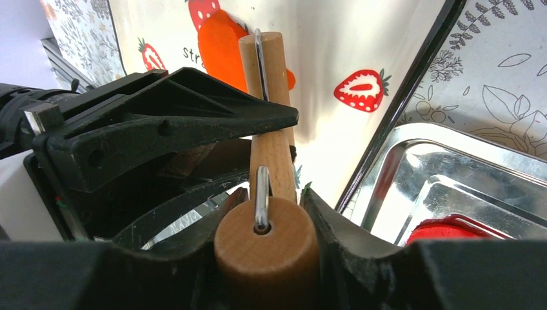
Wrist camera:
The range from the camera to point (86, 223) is 13 cm.
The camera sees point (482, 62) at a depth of 15 cm.
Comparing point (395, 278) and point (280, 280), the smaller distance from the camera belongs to point (395, 278).
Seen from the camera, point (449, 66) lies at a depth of 16 cm.
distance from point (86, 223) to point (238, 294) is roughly 9 cm
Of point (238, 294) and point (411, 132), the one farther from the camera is point (411, 132).
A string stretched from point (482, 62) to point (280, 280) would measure 16 cm.
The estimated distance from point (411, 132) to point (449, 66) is 4 cm.
